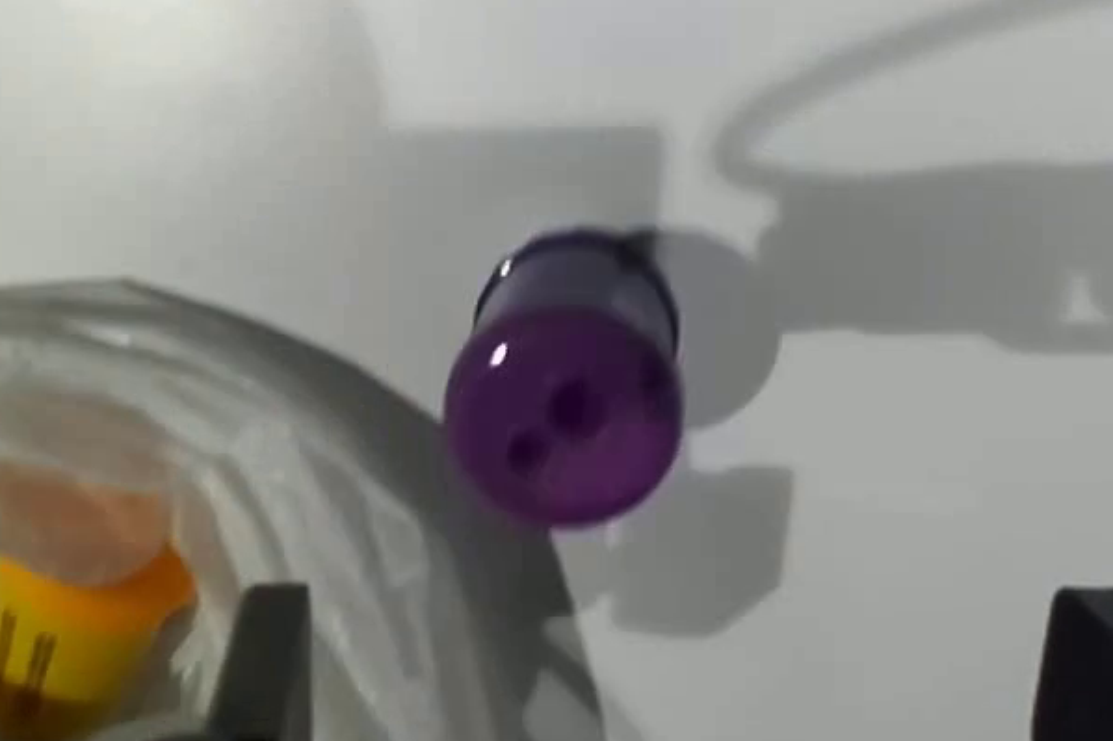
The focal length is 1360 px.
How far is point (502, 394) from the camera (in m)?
0.25
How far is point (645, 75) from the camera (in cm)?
28.2
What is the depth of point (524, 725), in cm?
35.0
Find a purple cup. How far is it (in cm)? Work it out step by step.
Location: (562, 398)
Edge pixels: (448, 378), (679, 378)
Span in the image = 679 - 448 = 231 px
Physical span ≈ 4.2 cm
Depth = focal length · physical span / span in the image = 1360 · 4.2 / 231 = 24.7 cm
